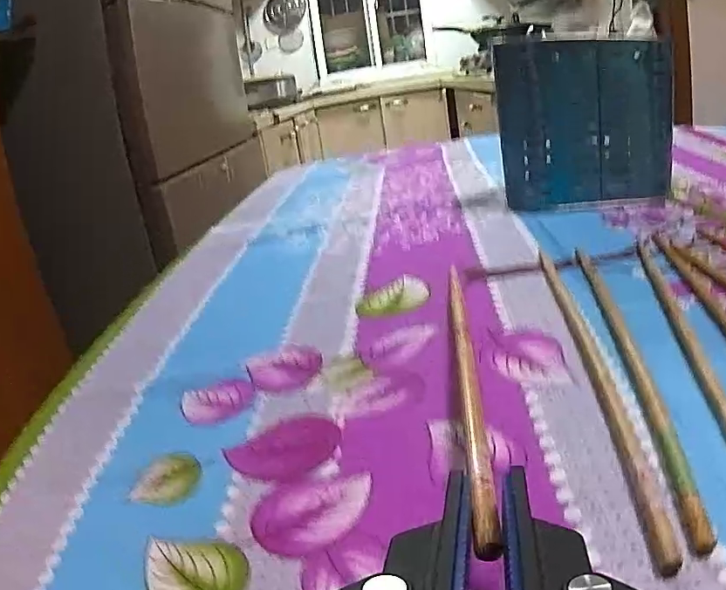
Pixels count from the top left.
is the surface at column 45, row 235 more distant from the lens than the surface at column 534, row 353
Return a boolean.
true
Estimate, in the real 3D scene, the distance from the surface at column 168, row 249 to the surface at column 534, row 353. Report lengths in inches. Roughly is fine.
33 in
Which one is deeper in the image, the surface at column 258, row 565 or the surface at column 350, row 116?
the surface at column 350, row 116
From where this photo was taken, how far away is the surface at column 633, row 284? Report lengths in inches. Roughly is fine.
11 in
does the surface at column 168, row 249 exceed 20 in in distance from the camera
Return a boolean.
true
